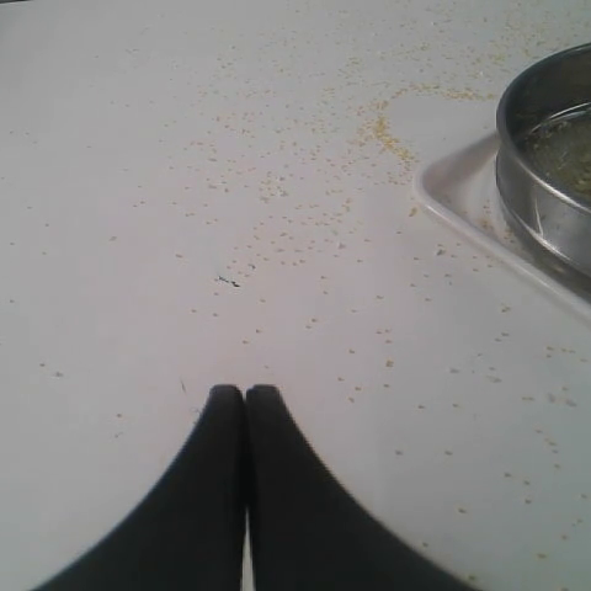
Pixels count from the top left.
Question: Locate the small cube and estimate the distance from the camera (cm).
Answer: I can't spot any small cube.

